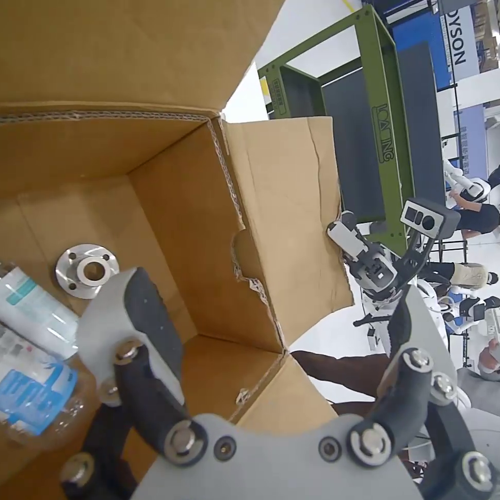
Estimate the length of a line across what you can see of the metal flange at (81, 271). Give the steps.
Actual size ≈ 5.6 cm
Edge pixels: (64, 290), (105, 247)
Apparent size = √((105 - 64)² + (290 - 247)²) = 59 px
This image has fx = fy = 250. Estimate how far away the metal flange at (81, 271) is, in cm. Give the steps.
Depth = focal length × actual size / apparent size = 250 × 5.6 / 59 = 23.7 cm
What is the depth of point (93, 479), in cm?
6.1
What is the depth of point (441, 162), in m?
1.106
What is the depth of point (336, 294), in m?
0.333
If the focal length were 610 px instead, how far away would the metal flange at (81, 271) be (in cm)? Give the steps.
Depth = focal length × actual size / apparent size = 610 × 5.6 / 59 = 57.9 cm
